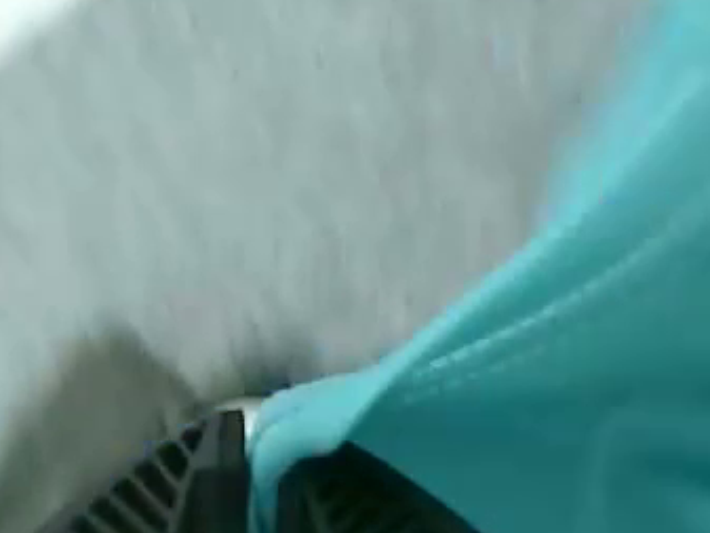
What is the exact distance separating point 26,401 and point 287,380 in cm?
13.4

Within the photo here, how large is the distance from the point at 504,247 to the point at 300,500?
23.1 centimetres

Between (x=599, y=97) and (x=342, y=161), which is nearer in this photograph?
(x=599, y=97)

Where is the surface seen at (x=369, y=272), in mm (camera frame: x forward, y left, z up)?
(359, -6, -2)

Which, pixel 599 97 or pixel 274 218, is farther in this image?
pixel 274 218

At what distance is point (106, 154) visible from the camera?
43.4 centimetres

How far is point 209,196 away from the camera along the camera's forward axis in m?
0.40

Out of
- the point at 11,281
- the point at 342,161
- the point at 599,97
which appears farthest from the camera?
the point at 11,281

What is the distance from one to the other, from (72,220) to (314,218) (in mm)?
128

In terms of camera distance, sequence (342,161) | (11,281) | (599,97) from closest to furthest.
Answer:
(599,97), (342,161), (11,281)

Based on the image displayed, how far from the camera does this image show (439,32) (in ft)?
1.23

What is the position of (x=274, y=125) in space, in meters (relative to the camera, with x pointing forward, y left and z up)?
(0.396, 0.034, 0.059)

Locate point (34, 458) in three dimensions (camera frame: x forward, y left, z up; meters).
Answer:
(0.396, 0.136, -0.081)

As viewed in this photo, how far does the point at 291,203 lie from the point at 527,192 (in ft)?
0.32

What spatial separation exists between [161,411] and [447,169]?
148 millimetres

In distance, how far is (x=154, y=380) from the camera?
387 mm

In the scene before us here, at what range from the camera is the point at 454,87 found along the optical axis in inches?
14.39

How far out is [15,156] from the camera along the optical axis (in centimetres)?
46.0

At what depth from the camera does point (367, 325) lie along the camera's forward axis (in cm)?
35.3

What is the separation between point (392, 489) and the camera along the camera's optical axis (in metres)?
0.12

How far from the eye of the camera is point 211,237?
39.6 centimetres

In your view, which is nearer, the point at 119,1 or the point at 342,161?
the point at 342,161

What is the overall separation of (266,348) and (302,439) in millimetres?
247
